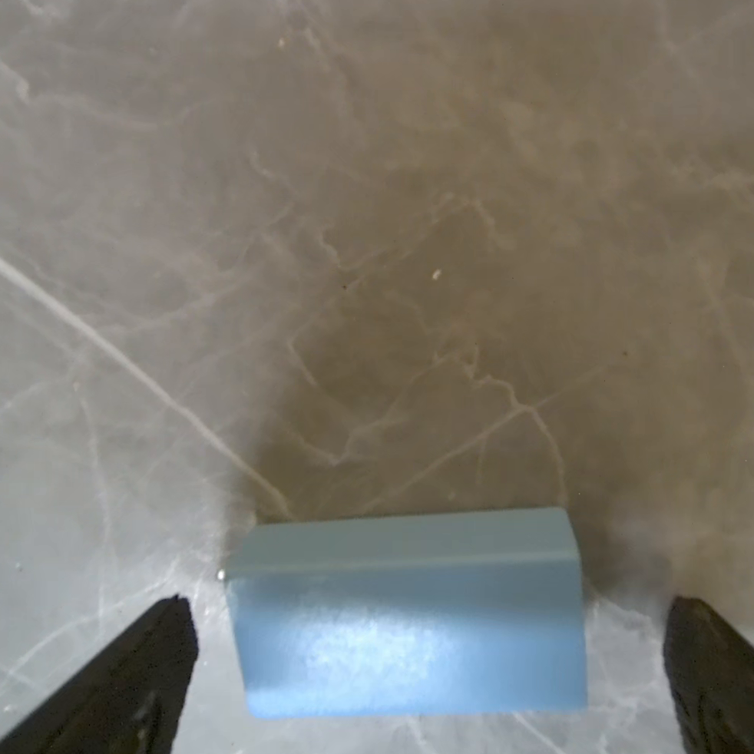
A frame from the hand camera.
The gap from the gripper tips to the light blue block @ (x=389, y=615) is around 0.4 inches.
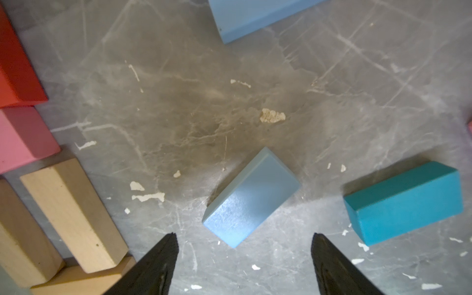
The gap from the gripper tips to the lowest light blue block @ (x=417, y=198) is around 4.2 inches.
